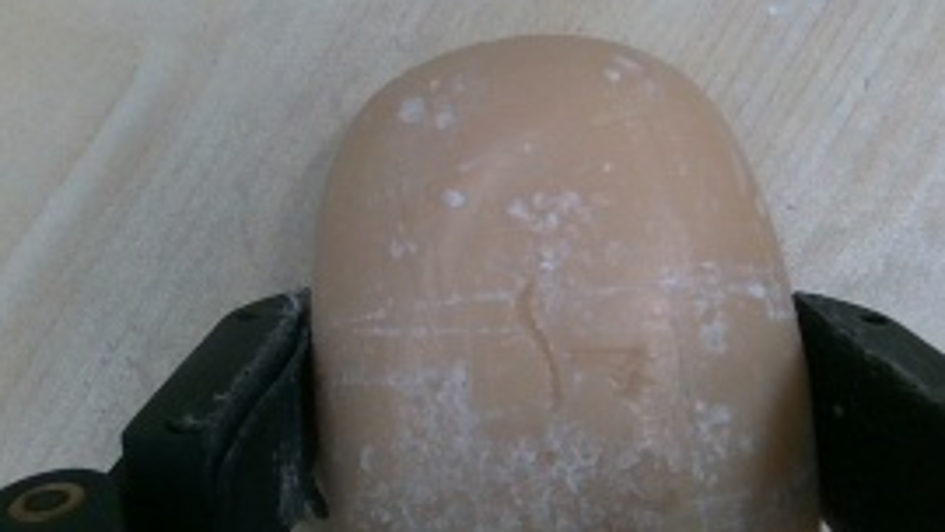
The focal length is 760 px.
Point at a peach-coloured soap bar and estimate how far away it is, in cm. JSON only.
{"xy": [568, 432], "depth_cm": 7.0}
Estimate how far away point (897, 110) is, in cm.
11.1
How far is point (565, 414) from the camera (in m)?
0.071
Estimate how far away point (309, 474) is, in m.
0.085
